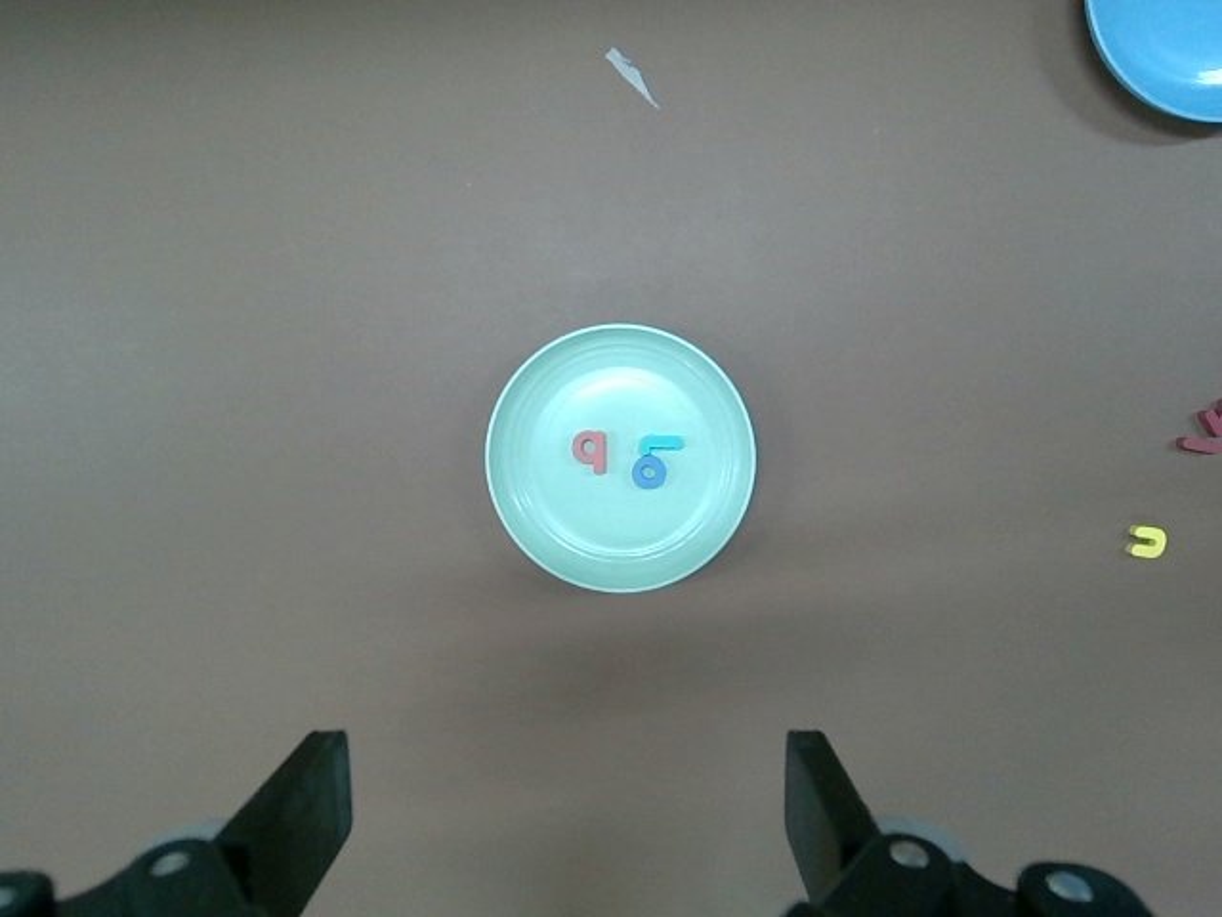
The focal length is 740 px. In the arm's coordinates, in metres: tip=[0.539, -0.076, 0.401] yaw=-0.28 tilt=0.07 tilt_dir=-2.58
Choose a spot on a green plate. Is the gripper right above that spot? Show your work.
Green plate: pixel (621, 444)
Where the gripper would land: (628, 475)
Error right in the image ≈ -0.005 m
Error up in the image ≈ 0.024 m
Image right, in the arm's axes = (cos(yaw), sin(yaw)) = (cos(-0.28), sin(-0.28)) = (0.961, -0.276)
Image up, in the arm's axes = (-sin(yaw), cos(yaw)) = (0.276, 0.961)
Move = error right · image right + error up · image up = -0.005 · (0.961, -0.276) + 0.024 · (0.276, 0.961) = (0.002, 0.024) m
Goal = tip + move = (0.539, -0.076) + (0.002, 0.024) = (0.541, -0.052) m
Distance to move = √(0.002² + 0.024²) = 0.024 m
Lined up (within 0.02 m)? 0.024 ≥ 0.02, so no
